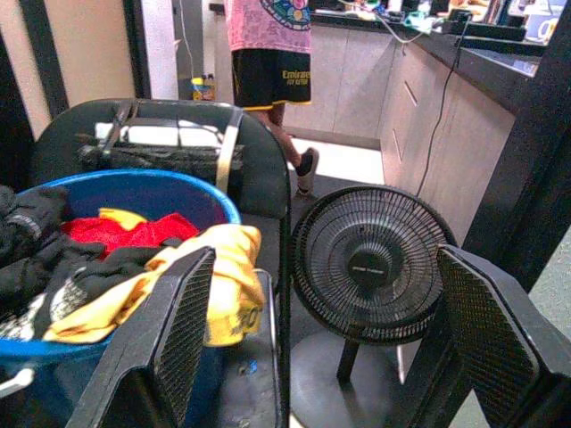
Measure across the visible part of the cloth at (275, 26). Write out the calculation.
Physical size ≈ 29.3 cm
Endpoints: (227, 26), (309, 26)
Apparent size = 309 − 227 = 82 px
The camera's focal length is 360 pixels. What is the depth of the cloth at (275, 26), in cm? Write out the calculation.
Depth = focal length × physical size / apparent size = 360 × 29.3 / 82 = 128.6 cm
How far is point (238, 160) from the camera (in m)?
0.550
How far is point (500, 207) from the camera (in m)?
0.406
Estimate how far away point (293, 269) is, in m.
0.740
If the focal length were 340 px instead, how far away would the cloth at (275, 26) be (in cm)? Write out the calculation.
Depth = focal length × physical size / apparent size = 340 × 29.3 / 82 = 121.5 cm
